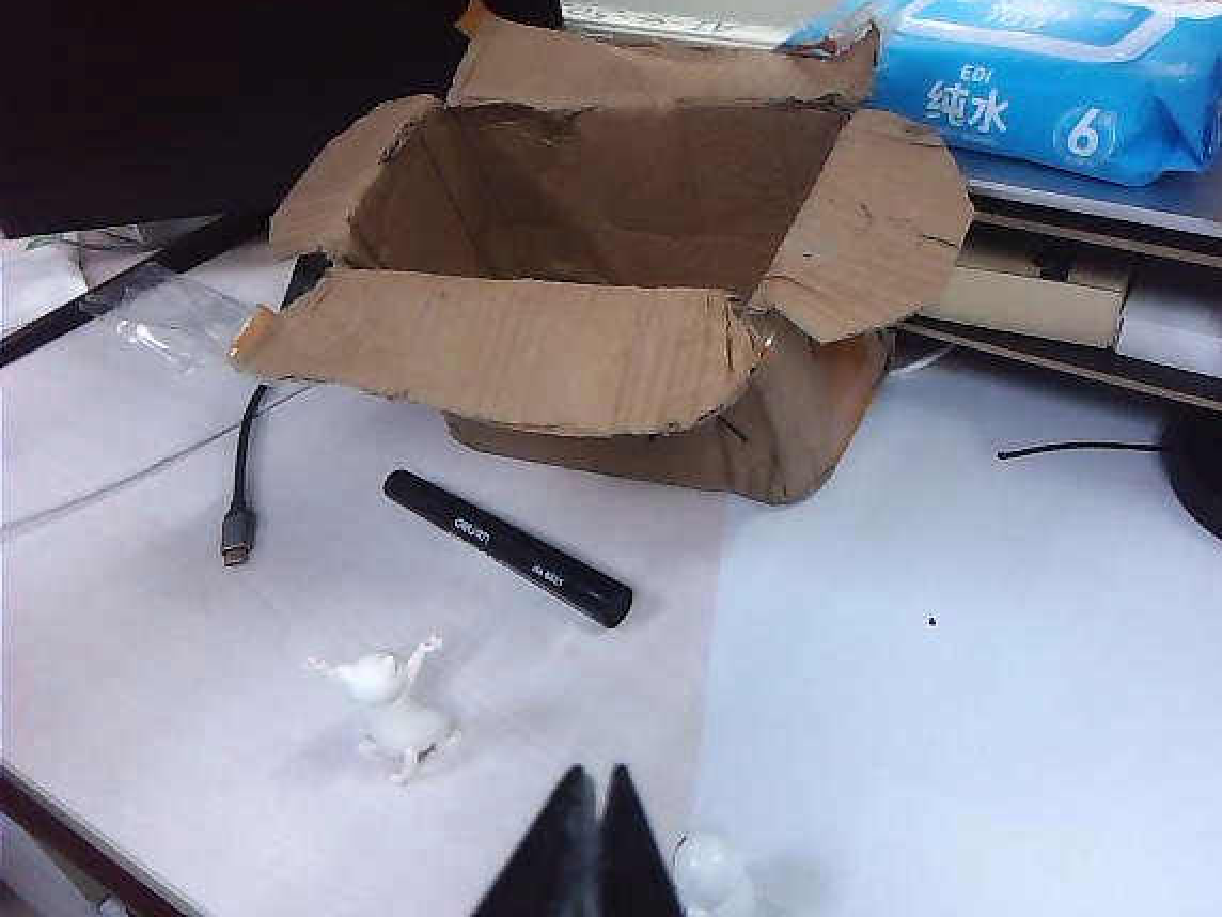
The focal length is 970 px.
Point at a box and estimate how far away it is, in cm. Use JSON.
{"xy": [637, 259], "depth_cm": 47.1}
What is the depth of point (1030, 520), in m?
0.422
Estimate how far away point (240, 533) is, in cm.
43.8
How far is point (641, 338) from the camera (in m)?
0.333
